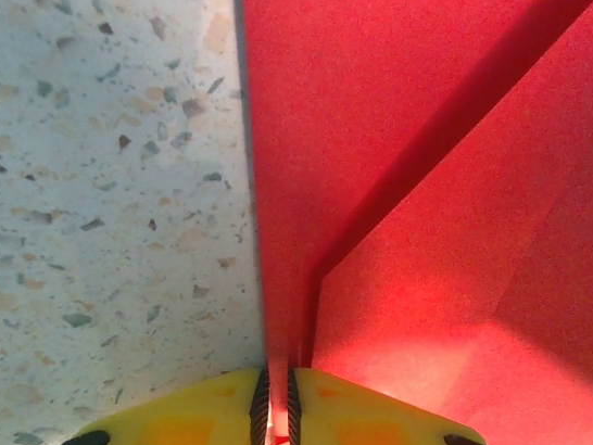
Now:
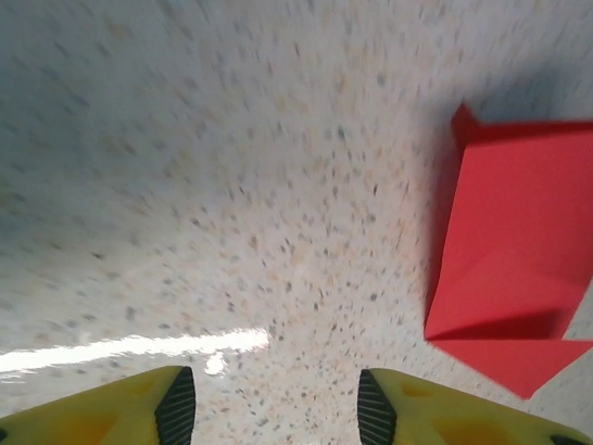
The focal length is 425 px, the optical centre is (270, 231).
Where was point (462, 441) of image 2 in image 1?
on the gripper
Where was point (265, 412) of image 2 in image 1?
out of view
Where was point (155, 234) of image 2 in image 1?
out of view
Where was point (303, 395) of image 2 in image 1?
out of view
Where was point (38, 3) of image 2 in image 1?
out of view
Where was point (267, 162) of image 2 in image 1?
out of view
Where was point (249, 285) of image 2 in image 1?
out of view
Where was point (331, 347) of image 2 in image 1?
out of view
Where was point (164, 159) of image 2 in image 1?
out of view
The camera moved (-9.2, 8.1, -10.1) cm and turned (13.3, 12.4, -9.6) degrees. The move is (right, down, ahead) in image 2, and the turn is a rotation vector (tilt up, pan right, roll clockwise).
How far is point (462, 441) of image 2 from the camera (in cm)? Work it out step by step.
Same point in image 1: it moves with the camera, so can't triangulate
Depth by eye ≈ 7.1 cm
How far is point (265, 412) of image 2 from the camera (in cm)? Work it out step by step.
Same point in image 1: out of view, so can't triangulate
Depth by eye ≈ 17.3 cm
